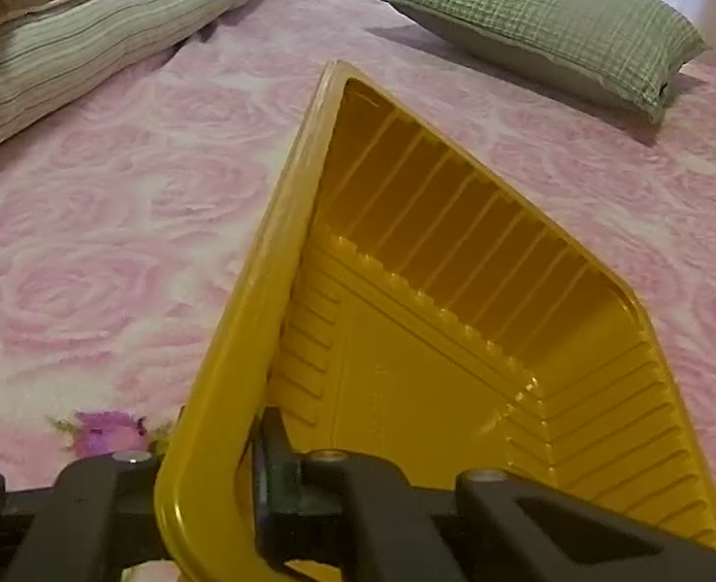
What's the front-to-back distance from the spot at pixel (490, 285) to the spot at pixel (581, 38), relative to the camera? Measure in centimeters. 49.2 centimetres
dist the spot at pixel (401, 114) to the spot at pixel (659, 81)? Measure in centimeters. 66.1 centimetres
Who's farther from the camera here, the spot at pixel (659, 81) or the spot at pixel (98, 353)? the spot at pixel (659, 81)
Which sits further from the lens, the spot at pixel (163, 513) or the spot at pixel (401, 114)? the spot at pixel (401, 114)
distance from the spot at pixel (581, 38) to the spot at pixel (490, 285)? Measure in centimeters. 62.5 centimetres
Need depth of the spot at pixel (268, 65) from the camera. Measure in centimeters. 77.1 centimetres
